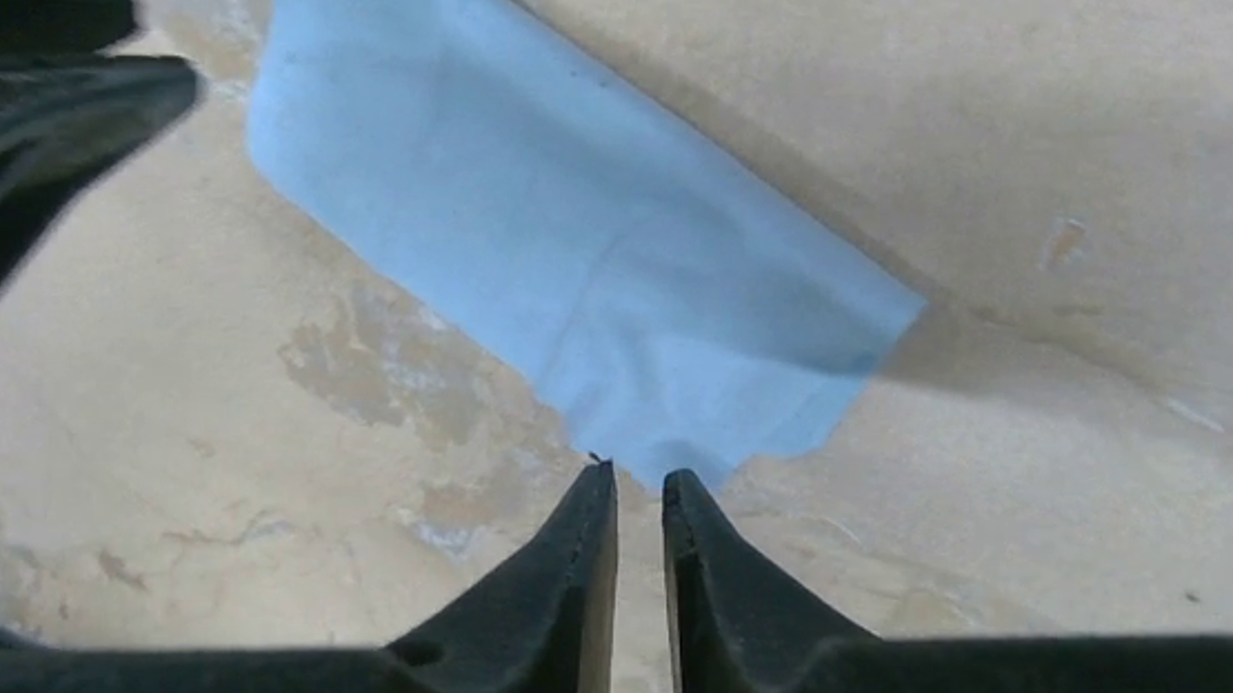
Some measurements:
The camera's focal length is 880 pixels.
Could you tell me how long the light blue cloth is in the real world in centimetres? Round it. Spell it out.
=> fourteen centimetres
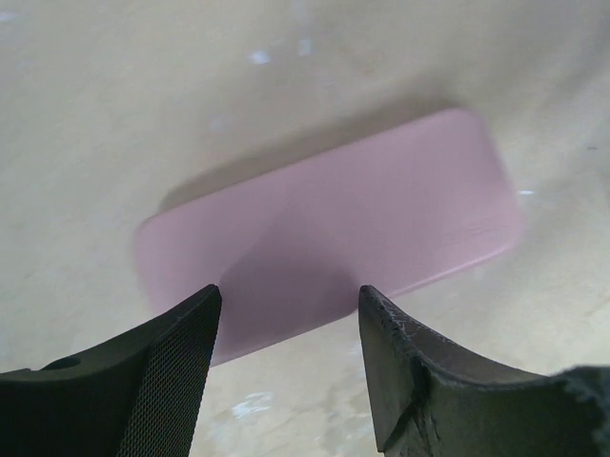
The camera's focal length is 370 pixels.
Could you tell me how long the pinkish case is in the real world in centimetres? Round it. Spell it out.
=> fifteen centimetres
